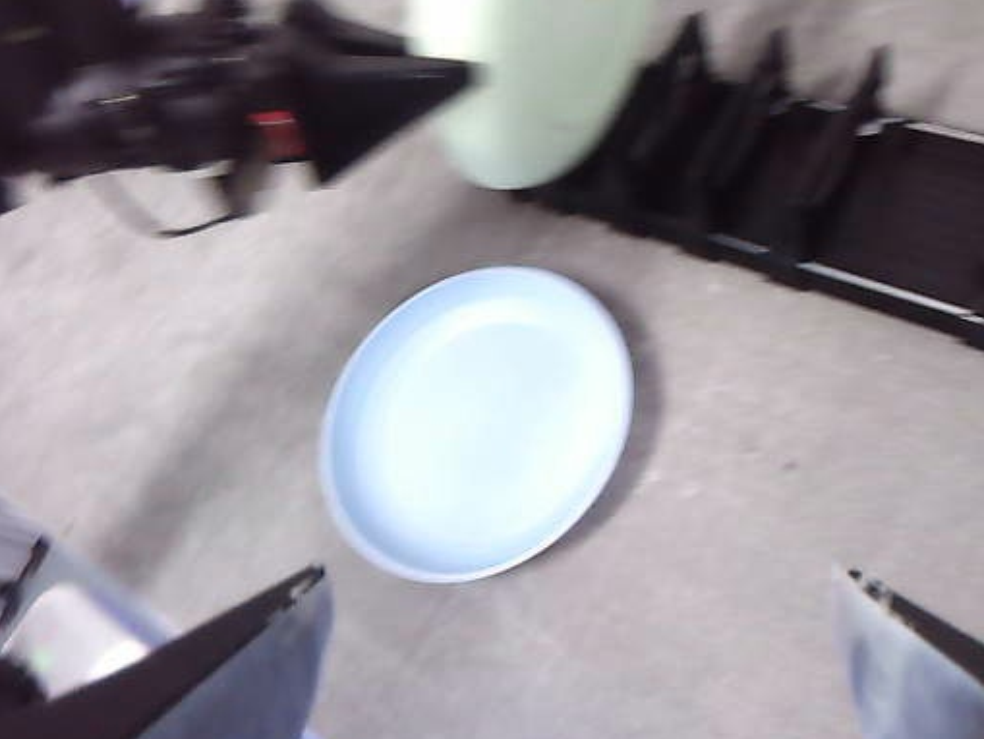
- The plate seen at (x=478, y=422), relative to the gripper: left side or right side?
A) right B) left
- B
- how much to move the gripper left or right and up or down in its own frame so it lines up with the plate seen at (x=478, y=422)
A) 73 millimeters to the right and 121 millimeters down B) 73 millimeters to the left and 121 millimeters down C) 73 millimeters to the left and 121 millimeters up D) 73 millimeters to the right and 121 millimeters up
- B
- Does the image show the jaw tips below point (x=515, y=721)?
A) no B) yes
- A
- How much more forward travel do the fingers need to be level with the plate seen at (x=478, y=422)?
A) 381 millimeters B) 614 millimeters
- A
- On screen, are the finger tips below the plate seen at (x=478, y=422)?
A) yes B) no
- A
